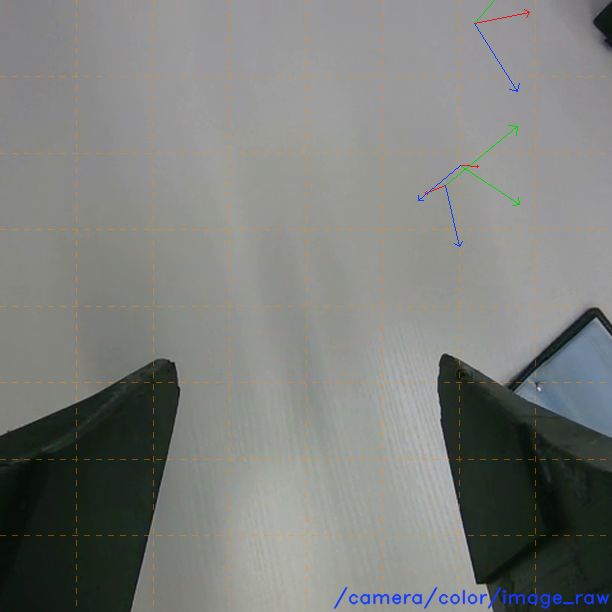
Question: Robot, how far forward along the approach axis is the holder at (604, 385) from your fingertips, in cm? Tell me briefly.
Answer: 10.9 centimeters ahead.

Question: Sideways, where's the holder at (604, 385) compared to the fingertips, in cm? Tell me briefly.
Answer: About 21.9 centimeters right.

